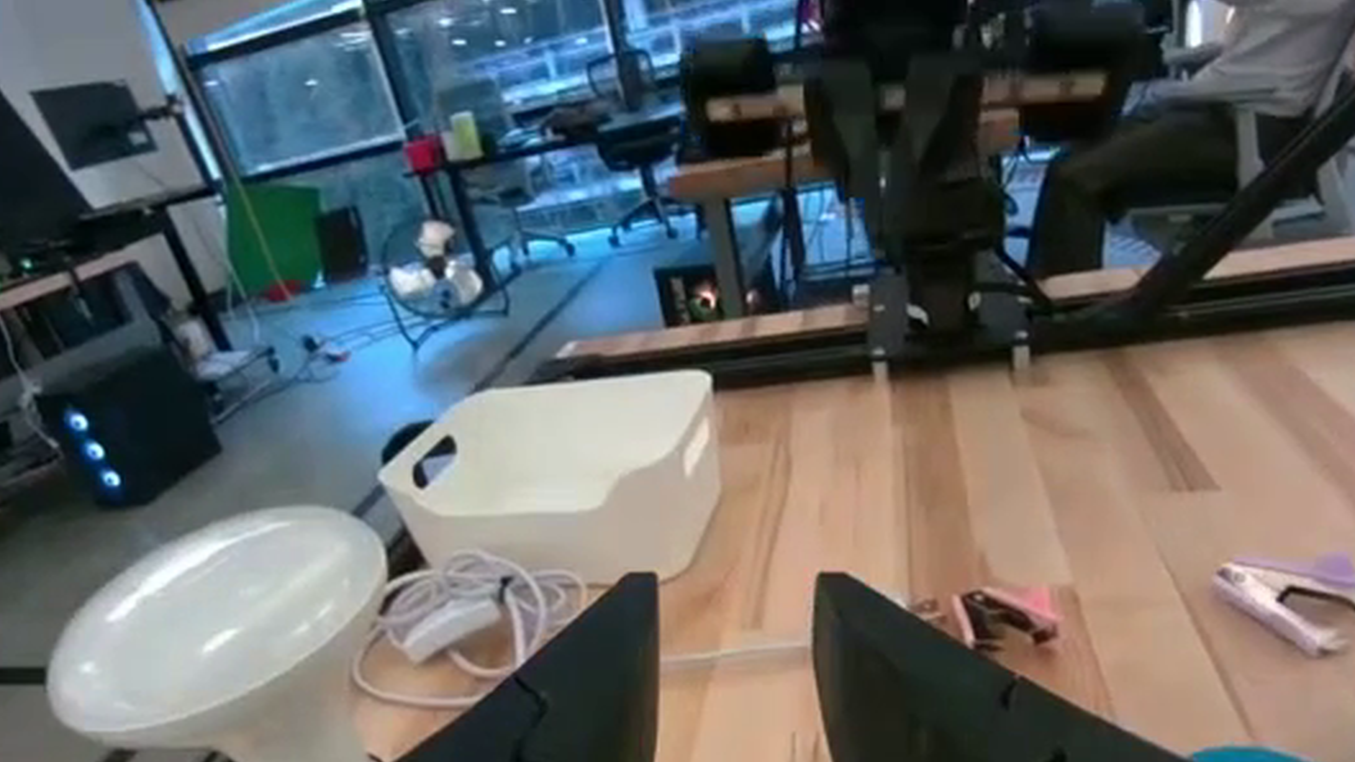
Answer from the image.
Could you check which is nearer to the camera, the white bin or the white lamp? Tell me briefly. The white lamp.
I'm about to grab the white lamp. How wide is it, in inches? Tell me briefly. About 3.2in.
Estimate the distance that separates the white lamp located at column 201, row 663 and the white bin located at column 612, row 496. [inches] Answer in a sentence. They're about 10.3in apart.
